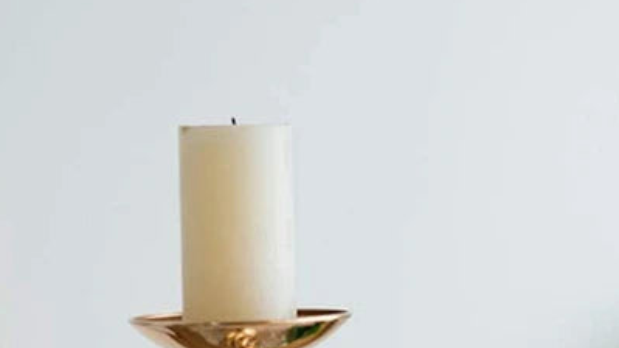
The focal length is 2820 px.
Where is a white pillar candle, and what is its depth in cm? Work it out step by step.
Pixel: (236, 222)
Endpoints: (235, 125), (238, 320)
Apparent size = √((238 − 235)² + (320 − 125)²) = 195 px
Physical size ≈ 11.6 cm
Depth = focal length × physical size ÷ apparent size = 2820 × 11.6 ÷ 195 = 167.8 cm
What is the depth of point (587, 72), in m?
2.10
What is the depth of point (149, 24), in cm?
194.4
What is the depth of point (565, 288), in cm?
212.4
